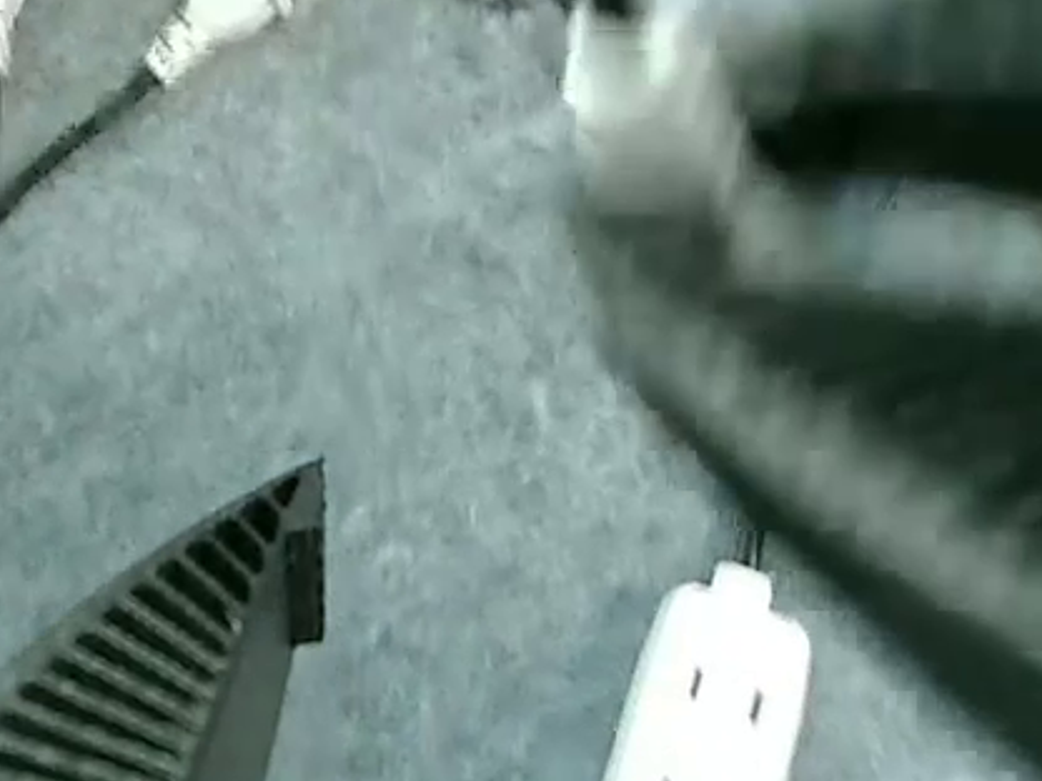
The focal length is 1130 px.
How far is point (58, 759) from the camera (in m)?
0.085
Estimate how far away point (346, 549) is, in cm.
25.1
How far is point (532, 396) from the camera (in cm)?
25.5
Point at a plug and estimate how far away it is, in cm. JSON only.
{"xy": [712, 717], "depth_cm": 21.4}
